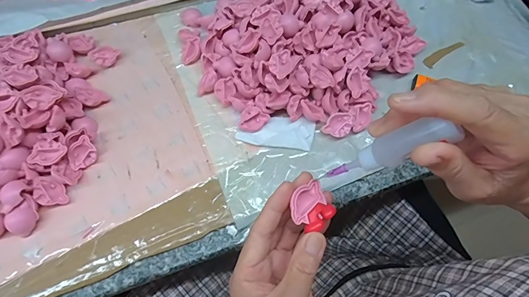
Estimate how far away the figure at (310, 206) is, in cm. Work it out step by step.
Opposite edges: (296, 188), (323, 231)
Physical size ≈ 3.9 cm
Size in the image = √((323 − 296)² + (231 − 188)²) = 51 px
Focal length ≈ 330 px
Distance from the camera = focal length × physical size / size in the image = 330 × 3.9 / 51 = 25.2 cm
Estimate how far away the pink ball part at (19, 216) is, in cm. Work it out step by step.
Opposite edges: (8, 231), (34, 210)
Physical size ≈ 3.5 cm
Size in the image = √((34 − 8)² + (231 − 210)²) = 33 px
Distance from the camera = focal length × physical size / size in the image = 330 × 3.5 / 33 = 35.0 cm
